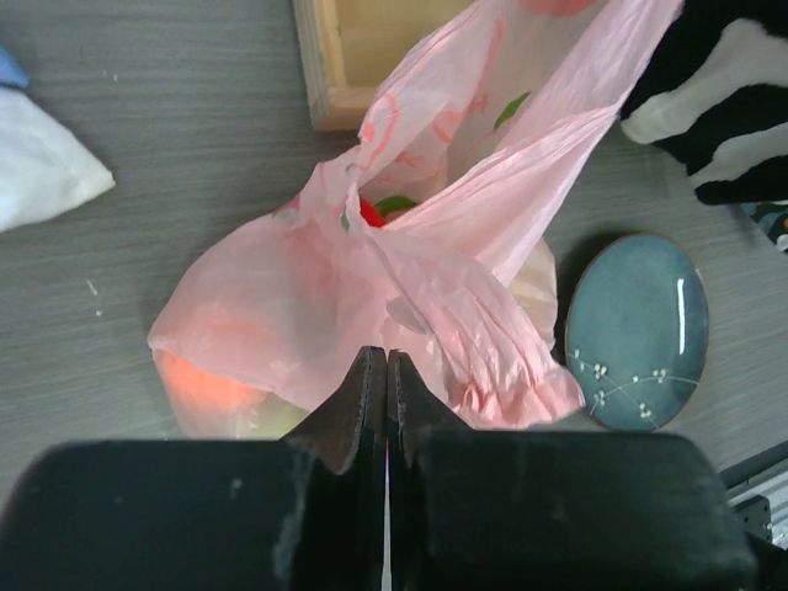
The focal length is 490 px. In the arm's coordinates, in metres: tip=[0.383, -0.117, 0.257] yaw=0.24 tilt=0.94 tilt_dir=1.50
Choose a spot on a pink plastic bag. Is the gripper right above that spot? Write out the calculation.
Pink plastic bag: at (228, 353)
Going straight down, the gripper lands at: (289, 328)
Offset right in the picture: about -0.033 m
Offset up in the picture: about -0.016 m
Picture right, in the arm's axes = (cos(yaw), sin(yaw)) = (cos(0.24), sin(0.24)) = (0.971, 0.238)
Picture up, in the arm's axes = (-sin(yaw), cos(yaw)) = (-0.238, 0.971)
Move = offset right * picture right + offset up * picture up = -0.033 * (0.971, 0.238) + (-0.016) * (-0.238, 0.971) = (-0.028, -0.023) m
Goal = tip + move = (0.383, -0.117) + (-0.028, -0.023) = (0.355, -0.140) m
Length of the move = sqrt((-0.028)^2 + (-0.023)^2) = 0.036 m
Lined up (within 0.02 m)? 0.036 >= 0.02, so no
